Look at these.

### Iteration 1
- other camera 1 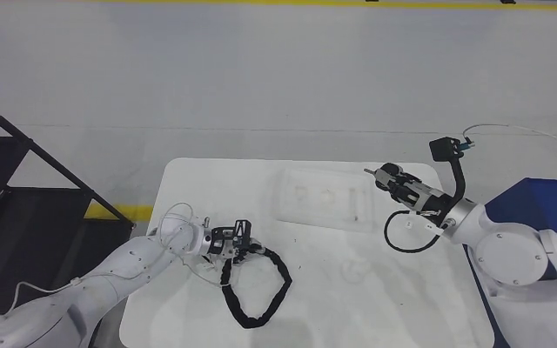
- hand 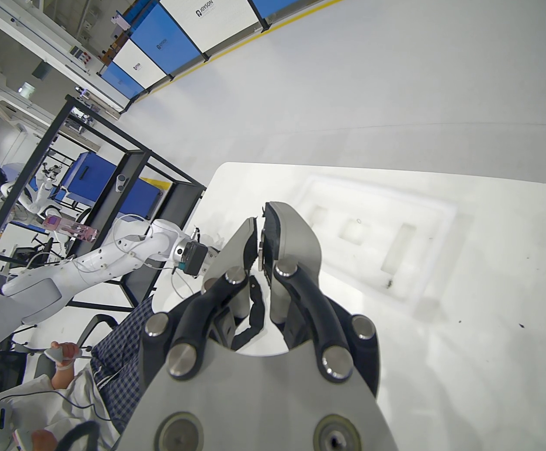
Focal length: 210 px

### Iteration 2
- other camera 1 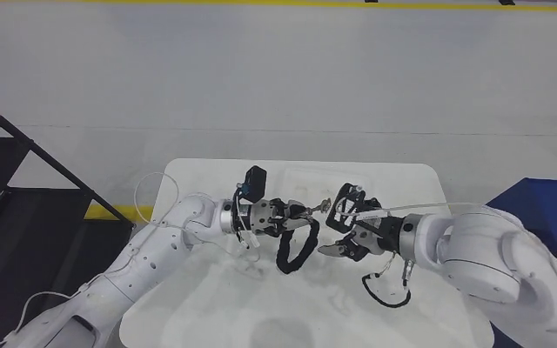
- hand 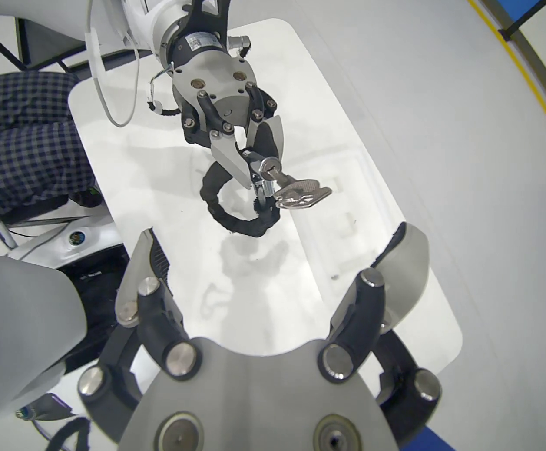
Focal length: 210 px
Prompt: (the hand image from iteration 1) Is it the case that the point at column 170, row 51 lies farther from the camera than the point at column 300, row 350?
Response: Yes

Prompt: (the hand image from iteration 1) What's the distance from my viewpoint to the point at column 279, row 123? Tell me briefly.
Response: Looks like 161.6 cm.

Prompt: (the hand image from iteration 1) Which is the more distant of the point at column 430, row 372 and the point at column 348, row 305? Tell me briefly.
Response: The point at column 348, row 305.

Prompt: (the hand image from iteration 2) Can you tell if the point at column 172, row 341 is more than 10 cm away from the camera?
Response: No

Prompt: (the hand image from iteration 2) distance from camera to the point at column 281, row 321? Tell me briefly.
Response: Maybe 44.9 cm.

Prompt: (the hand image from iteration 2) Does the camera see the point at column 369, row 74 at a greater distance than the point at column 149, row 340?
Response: Yes

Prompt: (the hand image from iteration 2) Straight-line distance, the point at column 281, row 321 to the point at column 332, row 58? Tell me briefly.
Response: About 148.3 cm apart.

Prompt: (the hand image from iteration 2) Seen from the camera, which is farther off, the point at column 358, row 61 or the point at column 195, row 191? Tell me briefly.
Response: The point at column 358, row 61 is farther.

